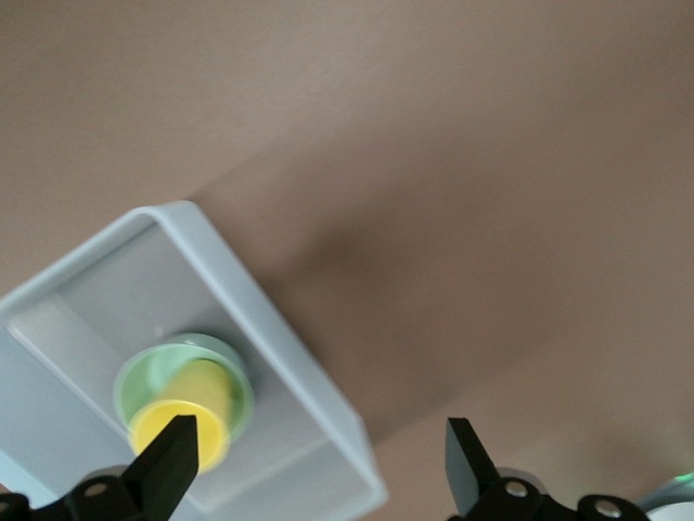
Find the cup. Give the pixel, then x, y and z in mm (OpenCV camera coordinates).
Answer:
(202, 390), at (-128, 108, 361)

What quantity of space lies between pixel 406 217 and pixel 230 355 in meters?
0.218

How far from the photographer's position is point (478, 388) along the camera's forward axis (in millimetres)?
473

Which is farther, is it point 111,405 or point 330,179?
point 111,405

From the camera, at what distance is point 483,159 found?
392 mm

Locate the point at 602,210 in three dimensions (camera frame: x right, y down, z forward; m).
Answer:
(0.253, -0.055, 0.418)

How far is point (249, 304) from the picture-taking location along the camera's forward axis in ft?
1.147

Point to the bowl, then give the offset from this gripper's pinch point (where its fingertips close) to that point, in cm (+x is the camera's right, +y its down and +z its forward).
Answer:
[135, 375], offset (-19.9, 4.5, 24.2)

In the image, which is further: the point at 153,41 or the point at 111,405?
the point at 111,405

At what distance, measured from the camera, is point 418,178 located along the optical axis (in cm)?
39.3

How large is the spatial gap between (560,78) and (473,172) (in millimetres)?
110

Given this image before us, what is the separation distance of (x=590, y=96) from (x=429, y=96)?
0.494 ft

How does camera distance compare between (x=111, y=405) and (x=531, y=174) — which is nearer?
(x=531, y=174)

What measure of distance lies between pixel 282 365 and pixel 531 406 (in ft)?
1.051

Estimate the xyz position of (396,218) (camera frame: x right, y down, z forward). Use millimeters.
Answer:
(44, -45, 404)

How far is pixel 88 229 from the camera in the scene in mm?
383

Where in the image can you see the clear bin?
(271, 325)

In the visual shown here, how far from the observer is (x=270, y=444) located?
47.2 centimetres

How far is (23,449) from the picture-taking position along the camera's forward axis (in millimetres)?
360

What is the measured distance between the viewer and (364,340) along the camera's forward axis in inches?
17.40
